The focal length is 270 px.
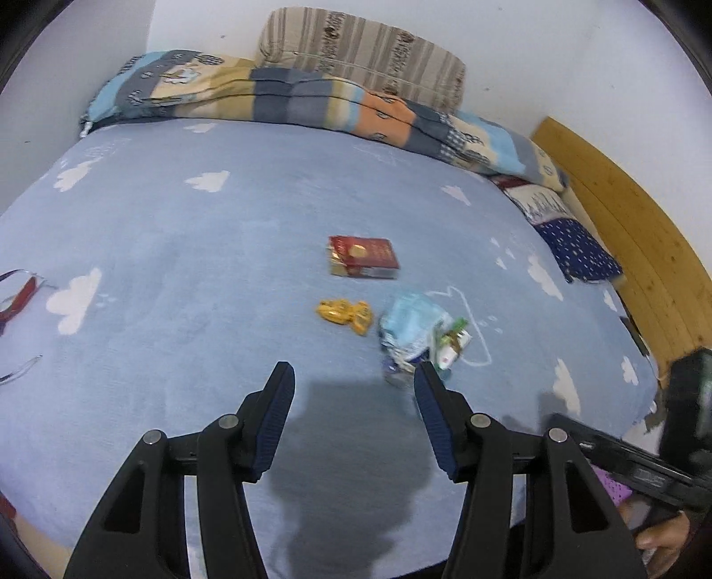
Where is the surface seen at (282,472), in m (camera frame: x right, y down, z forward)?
(-0.059, 0.141, 0.183)

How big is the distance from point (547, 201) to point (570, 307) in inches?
19.40

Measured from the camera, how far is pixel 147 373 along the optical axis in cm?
19.1

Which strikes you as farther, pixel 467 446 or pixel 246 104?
pixel 246 104

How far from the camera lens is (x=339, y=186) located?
48.4 centimetres

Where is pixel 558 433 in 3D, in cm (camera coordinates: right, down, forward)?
(6.4, 4.2, 6.0)

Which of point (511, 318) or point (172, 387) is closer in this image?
point (172, 387)

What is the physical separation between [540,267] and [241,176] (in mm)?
685

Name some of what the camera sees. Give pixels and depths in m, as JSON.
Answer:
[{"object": "red box", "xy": [363, 257], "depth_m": 0.337}, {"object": "green-white carton", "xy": [454, 343], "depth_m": 0.303}, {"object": "blue packet", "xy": [410, 332], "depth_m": 0.255}, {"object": "bed", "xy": [223, 250], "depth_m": 0.307}, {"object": "yellow wrapper", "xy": [345, 314], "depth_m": 0.290}]

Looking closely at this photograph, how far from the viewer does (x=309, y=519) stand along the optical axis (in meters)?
0.164

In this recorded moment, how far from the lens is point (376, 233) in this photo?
16.52 inches

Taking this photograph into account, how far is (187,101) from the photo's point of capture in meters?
0.504

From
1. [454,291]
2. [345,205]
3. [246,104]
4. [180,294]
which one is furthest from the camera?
[246,104]

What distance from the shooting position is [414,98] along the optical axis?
784 millimetres

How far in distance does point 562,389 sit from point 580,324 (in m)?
0.249

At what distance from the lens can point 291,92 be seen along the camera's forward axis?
59.5cm

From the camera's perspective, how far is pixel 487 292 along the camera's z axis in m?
0.418

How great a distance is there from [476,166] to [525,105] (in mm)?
686
